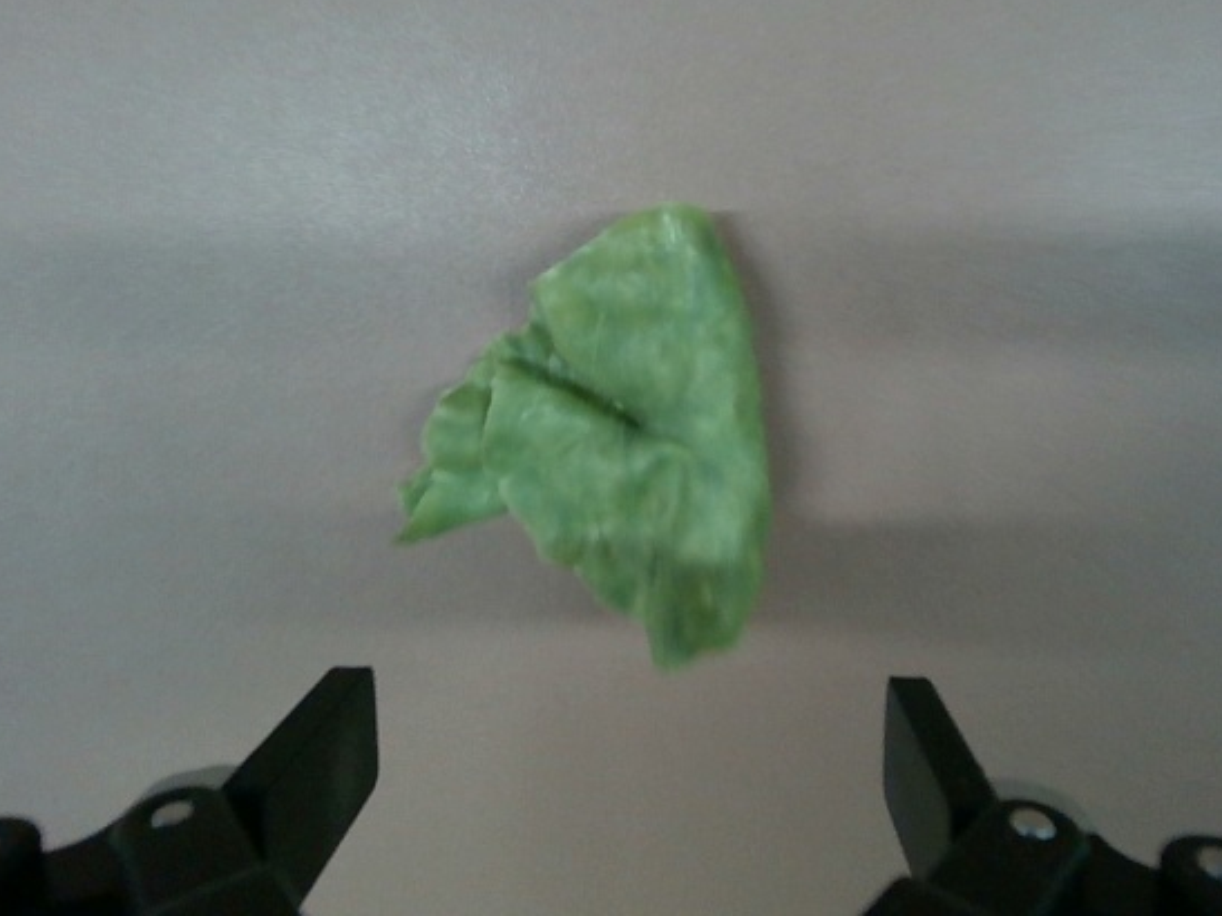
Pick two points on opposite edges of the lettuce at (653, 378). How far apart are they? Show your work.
Real size ~ 9.8 cm
Opposite edges: (563, 569), (719, 240)
Size in pixels = sqrt((719 - 563)**2 + (569 - 240)**2) = 364 px
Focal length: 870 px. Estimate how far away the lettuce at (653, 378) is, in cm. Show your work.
Distance = focal length * real size / size in pixels = 870 * 9.8 / 364 = 23.4 cm
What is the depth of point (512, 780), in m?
0.266
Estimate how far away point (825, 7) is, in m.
0.218
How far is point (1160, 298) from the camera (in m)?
0.226
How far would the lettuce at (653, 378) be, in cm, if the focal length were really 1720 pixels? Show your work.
Distance = focal length * real size / size in pixels = 1720 * 9.8 / 364 = 46.3 cm
